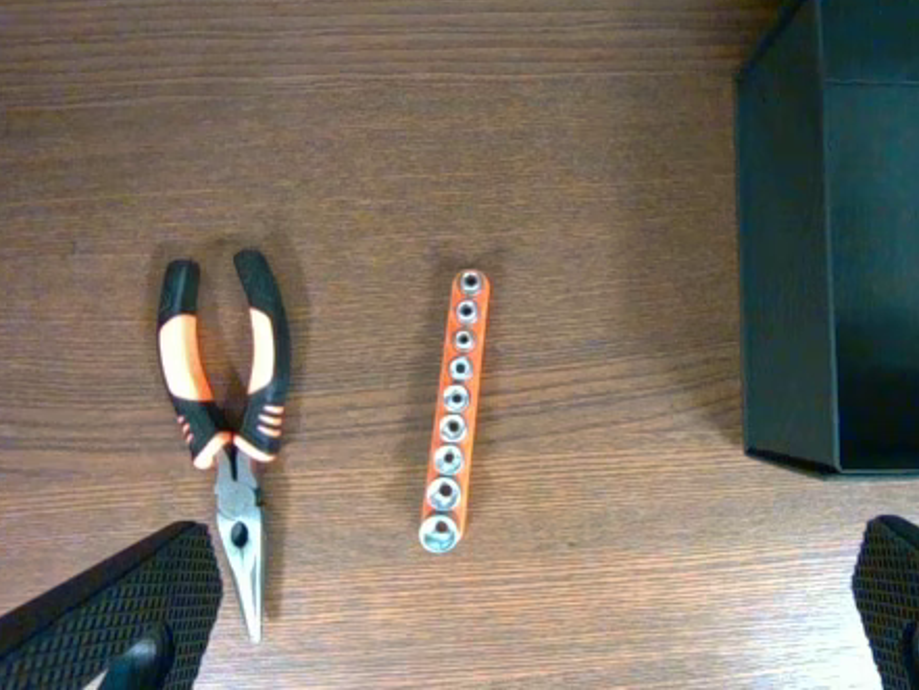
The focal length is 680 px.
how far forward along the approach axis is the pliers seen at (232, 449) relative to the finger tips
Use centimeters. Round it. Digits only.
16
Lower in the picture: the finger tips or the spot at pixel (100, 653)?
The spot at pixel (100, 653).
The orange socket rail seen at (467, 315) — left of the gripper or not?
Yes.
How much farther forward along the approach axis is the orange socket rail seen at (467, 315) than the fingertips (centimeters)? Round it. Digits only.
20
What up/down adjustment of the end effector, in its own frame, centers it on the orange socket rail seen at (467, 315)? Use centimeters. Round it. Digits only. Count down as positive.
6
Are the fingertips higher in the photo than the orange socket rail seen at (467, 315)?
No.
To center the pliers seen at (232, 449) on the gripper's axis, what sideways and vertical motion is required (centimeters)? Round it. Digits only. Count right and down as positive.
[-13, 11]
